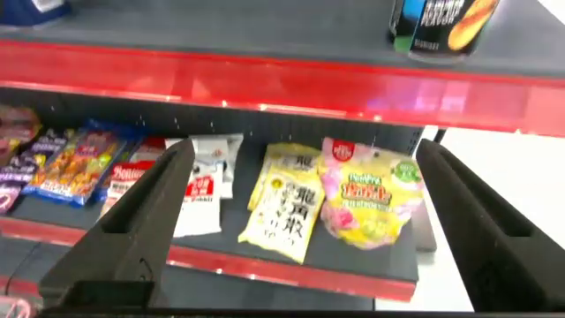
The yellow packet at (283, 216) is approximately 4.8 inches in width.
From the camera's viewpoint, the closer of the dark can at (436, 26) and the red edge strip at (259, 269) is the dark can.
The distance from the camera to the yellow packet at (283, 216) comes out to 23.0 inches.
